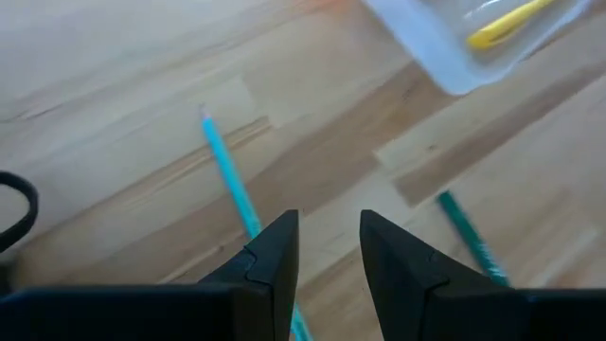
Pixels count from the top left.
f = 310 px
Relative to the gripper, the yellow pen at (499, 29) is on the right.
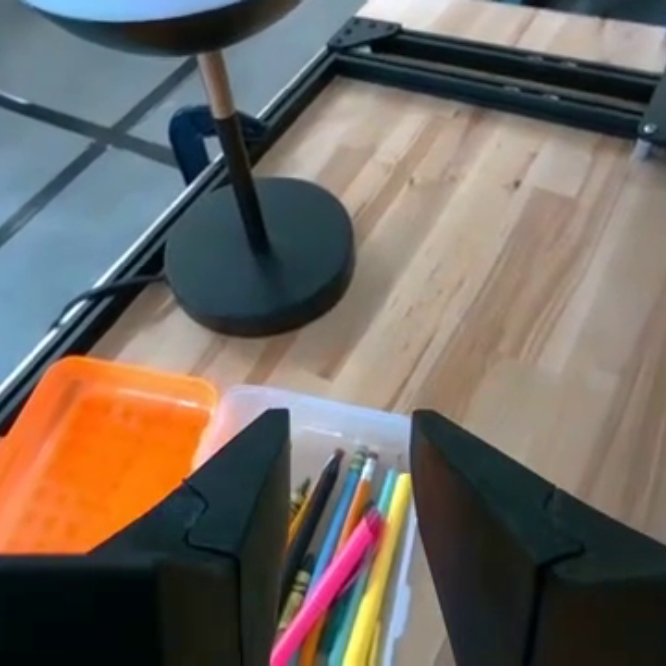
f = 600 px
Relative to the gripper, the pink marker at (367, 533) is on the right.
